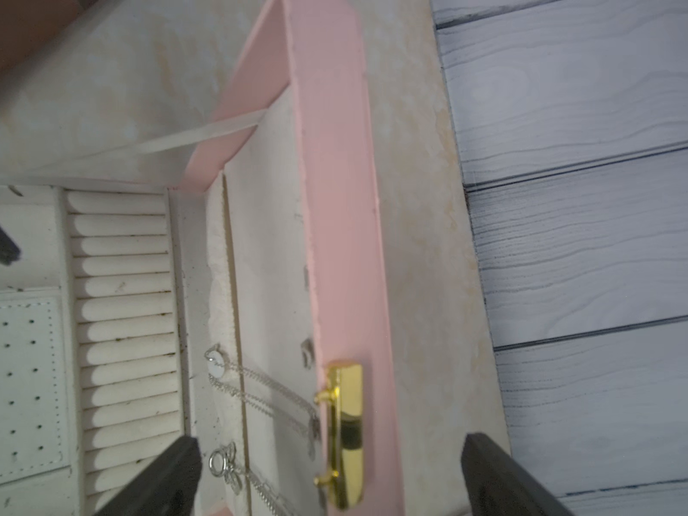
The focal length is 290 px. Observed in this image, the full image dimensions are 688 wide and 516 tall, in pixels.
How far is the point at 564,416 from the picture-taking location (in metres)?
0.352

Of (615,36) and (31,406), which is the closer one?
(31,406)

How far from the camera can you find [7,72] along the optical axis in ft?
0.722

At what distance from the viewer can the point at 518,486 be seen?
0.070 meters

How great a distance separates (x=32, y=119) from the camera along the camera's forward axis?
0.232 metres

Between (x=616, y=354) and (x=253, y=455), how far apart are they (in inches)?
14.63

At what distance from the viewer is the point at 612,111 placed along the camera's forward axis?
11.70 inches

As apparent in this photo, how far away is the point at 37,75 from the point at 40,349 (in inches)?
8.61

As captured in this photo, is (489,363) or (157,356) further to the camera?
(489,363)

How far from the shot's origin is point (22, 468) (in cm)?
15.5

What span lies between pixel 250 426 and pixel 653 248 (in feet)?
1.260

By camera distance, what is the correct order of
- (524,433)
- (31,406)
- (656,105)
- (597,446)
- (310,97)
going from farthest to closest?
1. (524,433)
2. (597,446)
3. (656,105)
4. (31,406)
5. (310,97)

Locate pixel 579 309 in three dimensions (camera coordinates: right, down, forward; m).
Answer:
(0.259, 0.054, 0.330)

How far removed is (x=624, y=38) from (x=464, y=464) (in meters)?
0.380

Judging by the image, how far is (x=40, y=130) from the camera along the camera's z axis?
23.3 centimetres

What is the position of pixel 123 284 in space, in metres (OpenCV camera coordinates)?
(-0.149, 0.017, 0.186)

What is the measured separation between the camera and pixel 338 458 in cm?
7.4

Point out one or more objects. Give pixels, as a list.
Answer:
- gold clasp [348,429]
